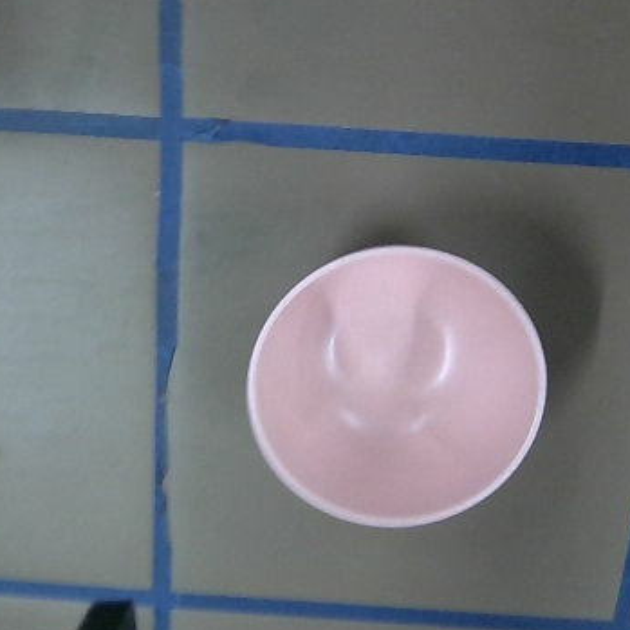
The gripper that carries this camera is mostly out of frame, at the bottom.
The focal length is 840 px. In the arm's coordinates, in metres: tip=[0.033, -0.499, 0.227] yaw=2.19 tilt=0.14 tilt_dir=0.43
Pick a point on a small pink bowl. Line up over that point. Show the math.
Small pink bowl: pixel (399, 363)
Spot straight below the gripper: (366, 318)
Error right in the picture ≈ 0.016 m
Error up in the picture ≈ -0.022 m
Picture right, in the arm's axes = (cos(yaw), sin(yaw)) = (cos(2.19), sin(2.19)) = (-0.580, 0.814)
Picture up, in the arm's axes = (-sin(yaw), cos(yaw)) = (-0.814, -0.580)
Move = error right · picture right + error up · picture up = 0.016 · (-0.580, 0.814) + (-0.022) · (-0.814, -0.580) = (0.009, 0.026) m
Goal = tip + move = (0.033, -0.499) + (0.009, 0.026) = (0.042, -0.473) m
Length of the move = √(0.009² + 0.026²) = 0.028 m
Already lined up (within 0.02 m)? 0.028 ≥ 0.02, so no
